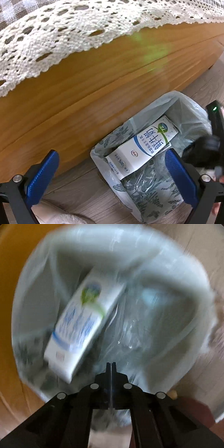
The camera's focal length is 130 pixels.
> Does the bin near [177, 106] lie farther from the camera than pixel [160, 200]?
Yes.
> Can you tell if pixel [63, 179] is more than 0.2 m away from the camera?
Yes.
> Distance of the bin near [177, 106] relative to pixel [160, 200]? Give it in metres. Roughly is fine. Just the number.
0.23
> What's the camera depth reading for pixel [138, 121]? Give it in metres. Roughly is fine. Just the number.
0.28
